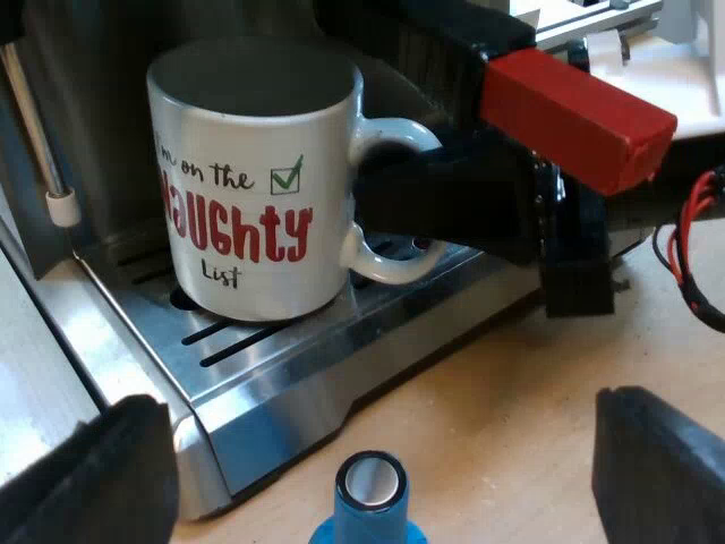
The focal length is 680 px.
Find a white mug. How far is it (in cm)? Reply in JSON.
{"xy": [255, 193], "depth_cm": 24.9}
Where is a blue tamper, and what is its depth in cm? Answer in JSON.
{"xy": [370, 499], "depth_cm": 22.4}
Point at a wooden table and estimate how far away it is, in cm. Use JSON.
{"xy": [510, 374], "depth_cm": 35.6}
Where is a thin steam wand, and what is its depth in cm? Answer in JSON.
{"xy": [45, 147], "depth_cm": 28.7}
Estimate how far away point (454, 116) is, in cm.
18.9
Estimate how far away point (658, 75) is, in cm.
23.4
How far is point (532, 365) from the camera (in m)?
0.361
